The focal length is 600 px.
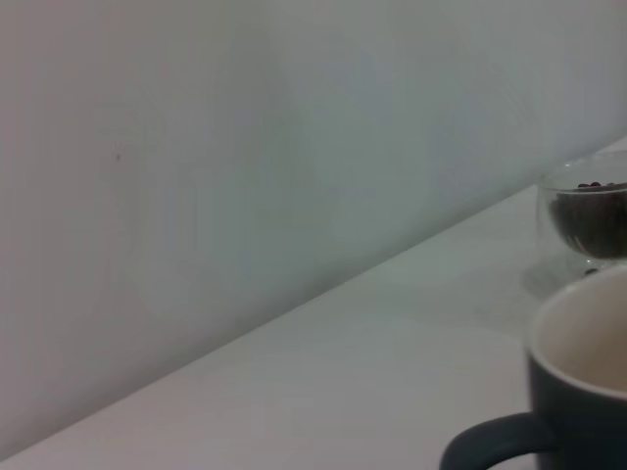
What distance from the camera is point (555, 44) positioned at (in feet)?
2.08

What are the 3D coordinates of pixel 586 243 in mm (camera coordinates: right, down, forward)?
(172, 4, 372)

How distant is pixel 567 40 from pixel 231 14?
15.77 inches

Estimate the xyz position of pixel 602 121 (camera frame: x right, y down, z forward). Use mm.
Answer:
(350, -138, 715)

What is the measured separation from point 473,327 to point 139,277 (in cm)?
23.4

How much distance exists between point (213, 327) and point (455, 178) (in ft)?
0.92

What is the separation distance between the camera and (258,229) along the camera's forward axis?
47.6cm

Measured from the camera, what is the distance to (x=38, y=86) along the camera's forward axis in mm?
363

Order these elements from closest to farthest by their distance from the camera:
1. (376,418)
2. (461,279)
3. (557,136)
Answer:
(376,418) → (461,279) → (557,136)

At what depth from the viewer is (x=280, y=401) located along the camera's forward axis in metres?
0.38

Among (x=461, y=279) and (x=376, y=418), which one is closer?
(x=376, y=418)

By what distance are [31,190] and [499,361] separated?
302 mm

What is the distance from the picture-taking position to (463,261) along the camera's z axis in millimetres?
503

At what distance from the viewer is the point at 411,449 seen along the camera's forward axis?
30.4cm

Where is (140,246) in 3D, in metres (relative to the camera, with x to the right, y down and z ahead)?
(-0.117, 0.006, 0.421)

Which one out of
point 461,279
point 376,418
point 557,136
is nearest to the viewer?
point 376,418

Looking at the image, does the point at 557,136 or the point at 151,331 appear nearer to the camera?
the point at 151,331

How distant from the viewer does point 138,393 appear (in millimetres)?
429

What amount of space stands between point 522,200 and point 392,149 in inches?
6.43

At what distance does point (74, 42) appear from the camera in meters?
0.37

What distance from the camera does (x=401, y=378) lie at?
36.6 cm

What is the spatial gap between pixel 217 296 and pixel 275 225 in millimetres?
73
